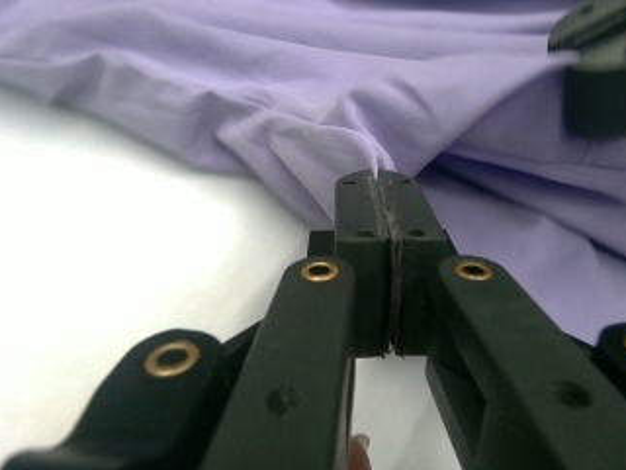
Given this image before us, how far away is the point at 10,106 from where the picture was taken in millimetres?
178

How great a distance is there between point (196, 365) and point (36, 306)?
0.305 feet

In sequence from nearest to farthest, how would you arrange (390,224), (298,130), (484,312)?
(484,312)
(390,224)
(298,130)

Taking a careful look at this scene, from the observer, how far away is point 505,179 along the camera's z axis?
13.7 centimetres

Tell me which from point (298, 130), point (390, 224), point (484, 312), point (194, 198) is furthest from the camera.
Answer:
point (194, 198)

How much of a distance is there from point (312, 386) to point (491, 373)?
0.081 ft

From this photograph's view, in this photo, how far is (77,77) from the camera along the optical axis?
0.532ft

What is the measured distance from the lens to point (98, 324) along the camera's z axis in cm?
12.7

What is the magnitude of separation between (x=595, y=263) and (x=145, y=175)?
15.8 cm

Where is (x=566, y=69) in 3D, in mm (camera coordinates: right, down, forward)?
(58, -38, 91)

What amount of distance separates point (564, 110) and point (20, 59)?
0.186 meters

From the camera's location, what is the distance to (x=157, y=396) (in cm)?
5.7

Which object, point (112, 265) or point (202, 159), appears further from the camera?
point (202, 159)

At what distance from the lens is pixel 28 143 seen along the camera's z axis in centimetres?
16.7

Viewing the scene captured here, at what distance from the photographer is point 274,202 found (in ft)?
0.495

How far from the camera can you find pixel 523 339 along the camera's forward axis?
5.8 cm

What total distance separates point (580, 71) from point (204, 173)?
12.1 cm

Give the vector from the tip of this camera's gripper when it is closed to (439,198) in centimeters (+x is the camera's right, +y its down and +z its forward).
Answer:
(3.1, -0.8, 4.1)

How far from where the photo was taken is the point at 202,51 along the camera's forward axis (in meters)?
0.172

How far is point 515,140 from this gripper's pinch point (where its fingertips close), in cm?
5.0

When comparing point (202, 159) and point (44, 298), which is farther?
point (202, 159)

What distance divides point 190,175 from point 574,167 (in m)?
0.127

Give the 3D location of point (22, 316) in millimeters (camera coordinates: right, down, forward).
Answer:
(-82, 23, 128)

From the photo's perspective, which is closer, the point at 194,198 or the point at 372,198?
the point at 372,198

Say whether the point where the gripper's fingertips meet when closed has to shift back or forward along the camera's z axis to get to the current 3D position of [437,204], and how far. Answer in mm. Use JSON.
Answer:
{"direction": "forward", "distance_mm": 39}

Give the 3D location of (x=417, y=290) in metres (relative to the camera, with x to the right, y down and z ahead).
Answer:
(0.021, 0.011, 0.084)

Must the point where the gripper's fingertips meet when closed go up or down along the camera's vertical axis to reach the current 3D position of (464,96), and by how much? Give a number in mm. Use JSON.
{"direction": "up", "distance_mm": 30}
